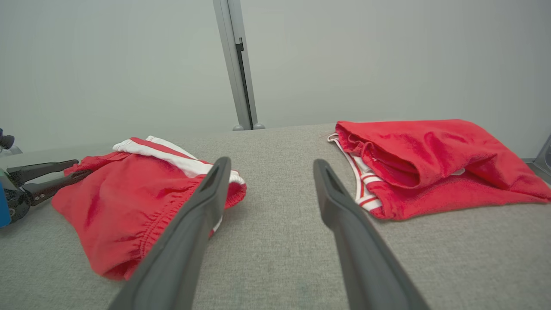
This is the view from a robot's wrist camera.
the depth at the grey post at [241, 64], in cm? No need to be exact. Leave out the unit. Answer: 60
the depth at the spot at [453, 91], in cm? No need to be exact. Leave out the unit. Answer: 59
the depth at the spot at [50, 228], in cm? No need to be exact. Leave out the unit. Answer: 22
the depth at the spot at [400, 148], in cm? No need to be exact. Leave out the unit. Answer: 23
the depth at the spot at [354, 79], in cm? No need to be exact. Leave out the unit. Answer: 59
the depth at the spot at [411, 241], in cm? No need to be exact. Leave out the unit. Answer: 18
